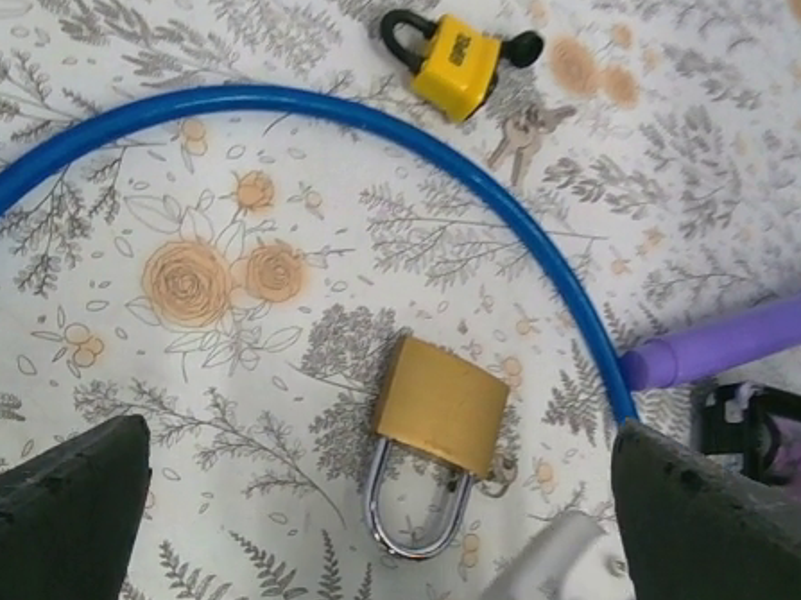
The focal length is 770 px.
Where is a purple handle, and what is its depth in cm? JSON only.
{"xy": [769, 326], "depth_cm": 48.6}
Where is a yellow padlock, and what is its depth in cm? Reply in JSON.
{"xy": [456, 65], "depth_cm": 39.6}
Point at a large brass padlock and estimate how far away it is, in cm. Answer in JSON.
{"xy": [438, 412], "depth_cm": 36.8}
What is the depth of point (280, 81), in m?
0.374
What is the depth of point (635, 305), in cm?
47.3
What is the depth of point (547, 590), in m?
0.212
